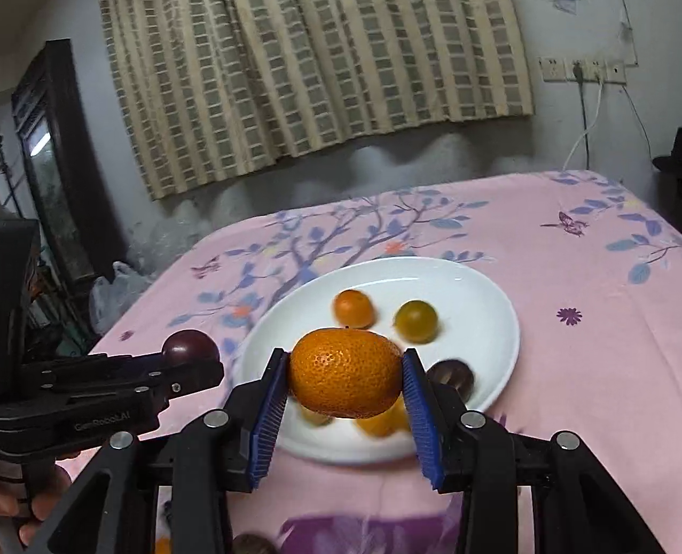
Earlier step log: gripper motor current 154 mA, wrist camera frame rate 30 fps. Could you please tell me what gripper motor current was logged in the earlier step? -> 154 mA
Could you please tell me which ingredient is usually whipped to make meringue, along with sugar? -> Egg whites
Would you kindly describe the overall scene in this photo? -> A black gripper with blue pads holds an orange fruit above a table with a pink cloth decorated with branches, leaves and flowers. A white plate with several small round fruits sits on the table, and another black gripper is at the left. Behind the table are a patterned curtain, a pale wall and some power sockets.
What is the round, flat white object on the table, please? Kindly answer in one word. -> Plate
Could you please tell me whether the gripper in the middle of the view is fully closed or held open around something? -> The gripper is held partly open, with its jaws closed around an object.
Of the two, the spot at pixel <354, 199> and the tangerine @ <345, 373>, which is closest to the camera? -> the tangerine @ <345, 373>
